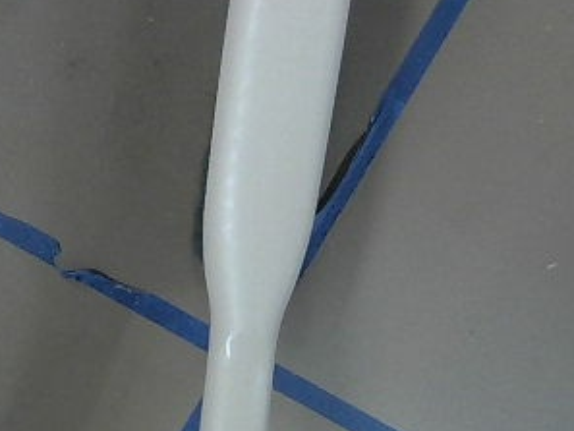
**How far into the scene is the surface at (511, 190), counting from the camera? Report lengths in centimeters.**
approx. 37.5 centimeters

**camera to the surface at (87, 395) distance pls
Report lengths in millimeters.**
approx. 351 millimeters

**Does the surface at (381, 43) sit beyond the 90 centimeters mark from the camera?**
no

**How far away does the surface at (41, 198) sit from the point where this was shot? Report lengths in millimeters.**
approx. 339 millimeters

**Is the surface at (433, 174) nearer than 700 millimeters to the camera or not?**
yes

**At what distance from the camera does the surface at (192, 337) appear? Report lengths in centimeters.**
approx. 35.6 centimeters

